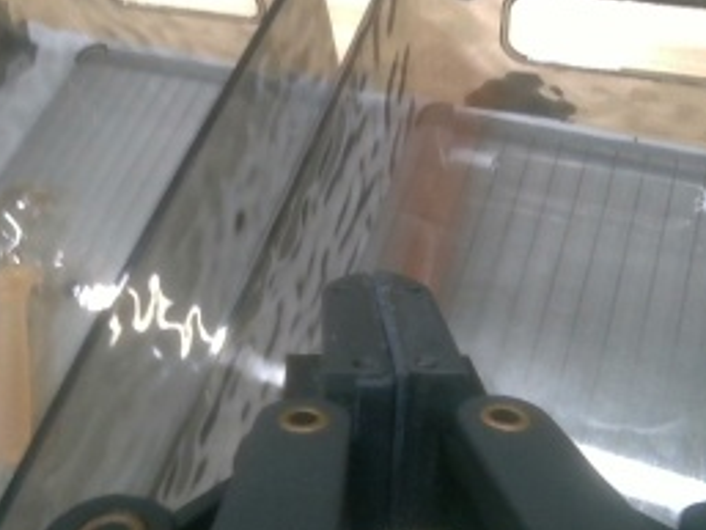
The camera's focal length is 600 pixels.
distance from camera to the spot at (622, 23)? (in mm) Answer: 198 millimeters from the camera.
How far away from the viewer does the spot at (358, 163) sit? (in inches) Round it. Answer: About 8 inches.
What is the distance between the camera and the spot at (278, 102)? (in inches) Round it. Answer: I'd say 8 inches.
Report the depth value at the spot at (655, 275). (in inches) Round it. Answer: Around 8 inches.
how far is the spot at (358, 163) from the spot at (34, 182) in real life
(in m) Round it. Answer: About 0.17 meters apart.
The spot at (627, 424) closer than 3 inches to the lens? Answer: No
